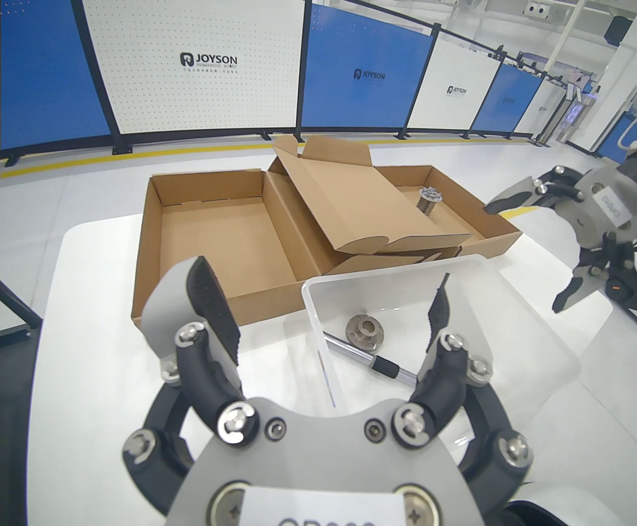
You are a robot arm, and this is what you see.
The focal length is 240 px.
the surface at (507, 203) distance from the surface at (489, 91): 12 feet
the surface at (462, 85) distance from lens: 8 feet
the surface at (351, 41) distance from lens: 6 feet
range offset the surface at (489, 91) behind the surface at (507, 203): 8 feet
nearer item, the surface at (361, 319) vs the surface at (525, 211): the surface at (361, 319)
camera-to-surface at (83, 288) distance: 1 foot
